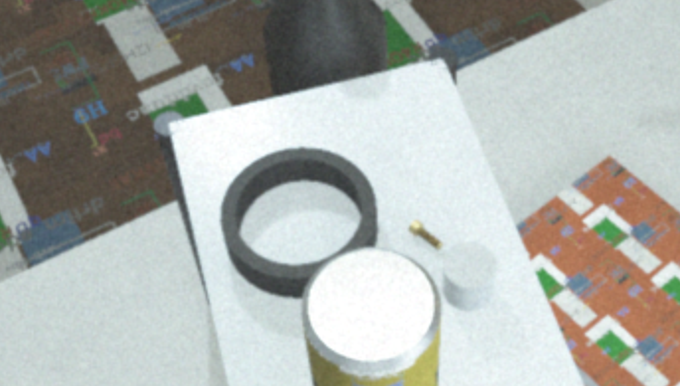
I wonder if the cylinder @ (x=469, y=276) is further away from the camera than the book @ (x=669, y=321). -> nope
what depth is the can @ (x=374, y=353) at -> 50.7 cm
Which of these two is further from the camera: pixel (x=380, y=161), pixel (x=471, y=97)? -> pixel (x=471, y=97)
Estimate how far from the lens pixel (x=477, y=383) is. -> 62.8 cm
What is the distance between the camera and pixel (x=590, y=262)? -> 91.6 cm
